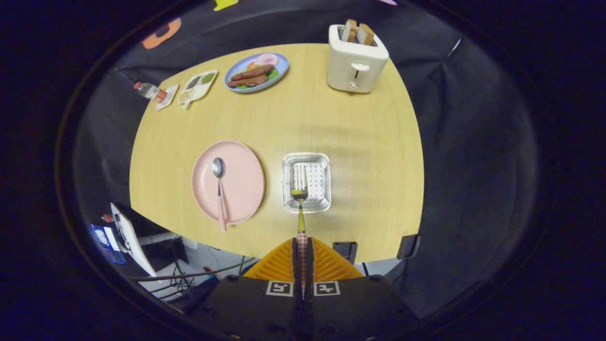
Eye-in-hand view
Q: Is the blue plate at x=282, y=67 out past 580 mm from the camera?
A: no
Q: Estimate the camera's range to the bench at x=359, y=140.
A: around 341 mm
Q: What is the distance between the camera and the white divided tray at x=199, y=85?
A: around 367 mm
Q: How much deeper does the pink plate at x=243, y=188 sit in the image than the white toaster at x=354, y=62?
A: around 112 mm
Q: Which has the larger depth value, pixel x=426, y=182 or the spoon at x=219, y=188?
A: pixel x=426, y=182
Q: The pink plate at x=243, y=188 from the bench at x=359, y=140, distance?
A: around 297 mm
